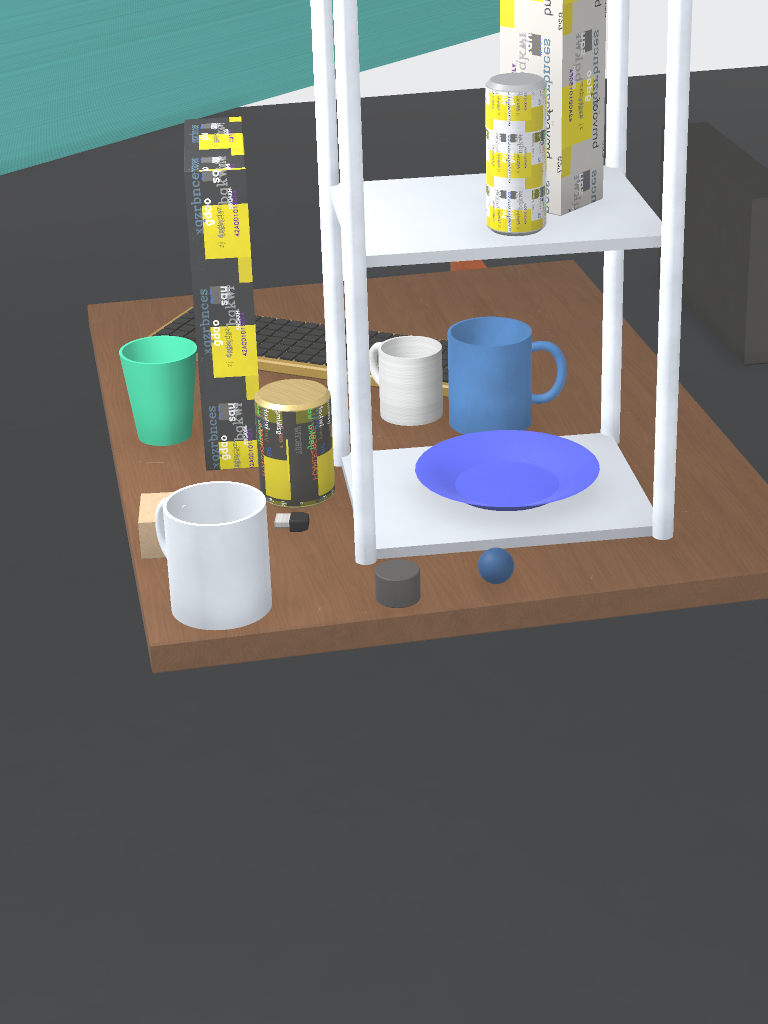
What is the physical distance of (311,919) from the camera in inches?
105.31

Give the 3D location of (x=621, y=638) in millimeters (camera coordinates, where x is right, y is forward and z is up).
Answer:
(386, 3318, -206)

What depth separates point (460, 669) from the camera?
127.72 inches

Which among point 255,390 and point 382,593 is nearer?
point 382,593

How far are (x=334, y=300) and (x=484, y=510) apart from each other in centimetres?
25.6

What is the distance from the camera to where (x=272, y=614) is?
1798 mm

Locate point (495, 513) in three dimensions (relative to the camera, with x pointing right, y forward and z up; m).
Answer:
(0.106, 1.943, -0.001)

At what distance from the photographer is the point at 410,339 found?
218.9 centimetres

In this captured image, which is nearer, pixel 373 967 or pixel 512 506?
pixel 512 506

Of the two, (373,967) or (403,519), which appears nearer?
(403,519)

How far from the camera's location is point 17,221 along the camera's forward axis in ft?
17.785

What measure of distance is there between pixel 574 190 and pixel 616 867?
47.33 inches

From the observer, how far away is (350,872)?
9.073 feet

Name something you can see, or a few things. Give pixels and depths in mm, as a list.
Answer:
- mug [216,555]: 1743 mm

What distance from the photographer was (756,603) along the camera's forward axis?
3.411 m

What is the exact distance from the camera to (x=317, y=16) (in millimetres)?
1876

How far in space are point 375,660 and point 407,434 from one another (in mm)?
1180

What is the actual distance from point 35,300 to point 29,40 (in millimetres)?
1233
